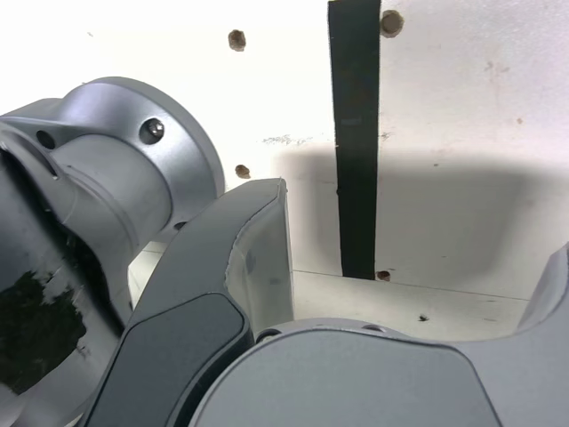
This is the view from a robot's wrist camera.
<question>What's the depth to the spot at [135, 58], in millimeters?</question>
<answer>I'd say 170 millimeters.</answer>
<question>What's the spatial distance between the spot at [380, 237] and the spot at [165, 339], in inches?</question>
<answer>It's about 5.8 inches.</answer>
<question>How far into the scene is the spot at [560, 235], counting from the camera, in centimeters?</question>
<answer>The camera is 16.1 centimeters from the spot at [560, 235].</answer>
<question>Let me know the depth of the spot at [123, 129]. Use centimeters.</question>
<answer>The depth is 17.2 centimeters.</answer>
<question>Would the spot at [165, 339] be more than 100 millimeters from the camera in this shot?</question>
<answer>No</answer>
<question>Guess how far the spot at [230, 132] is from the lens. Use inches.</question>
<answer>Looks like 7.1 inches.</answer>
